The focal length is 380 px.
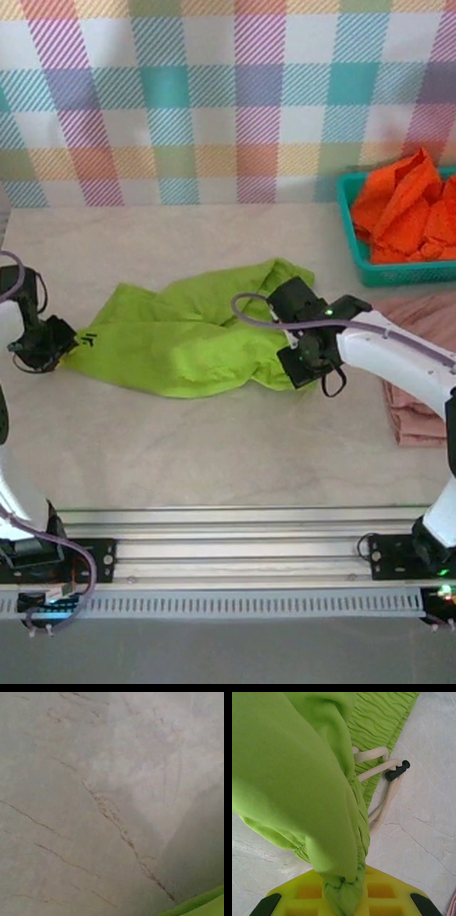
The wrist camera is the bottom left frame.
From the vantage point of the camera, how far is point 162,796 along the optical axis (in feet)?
0.315

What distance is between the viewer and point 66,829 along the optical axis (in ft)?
0.308

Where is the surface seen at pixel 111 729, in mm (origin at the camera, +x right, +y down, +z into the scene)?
(0, -17, 90)

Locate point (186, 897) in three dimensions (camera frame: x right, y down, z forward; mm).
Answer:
(21, 26, 104)

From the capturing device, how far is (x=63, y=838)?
0.094m

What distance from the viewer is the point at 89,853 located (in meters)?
0.096

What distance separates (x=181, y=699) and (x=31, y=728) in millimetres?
35

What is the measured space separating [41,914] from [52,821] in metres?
0.025

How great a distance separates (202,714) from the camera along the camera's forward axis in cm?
9.3

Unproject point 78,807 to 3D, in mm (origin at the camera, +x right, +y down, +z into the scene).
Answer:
(-8, 1, 93)

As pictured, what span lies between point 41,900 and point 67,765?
35mm

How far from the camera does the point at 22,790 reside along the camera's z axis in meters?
0.090

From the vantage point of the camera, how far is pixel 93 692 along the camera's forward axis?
0.088 meters

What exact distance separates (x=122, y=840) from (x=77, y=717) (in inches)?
1.24

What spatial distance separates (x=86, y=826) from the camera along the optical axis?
3.72 inches

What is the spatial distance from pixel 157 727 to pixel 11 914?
0.193ft

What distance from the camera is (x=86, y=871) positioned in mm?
97

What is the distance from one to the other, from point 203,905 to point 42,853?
0.045 m
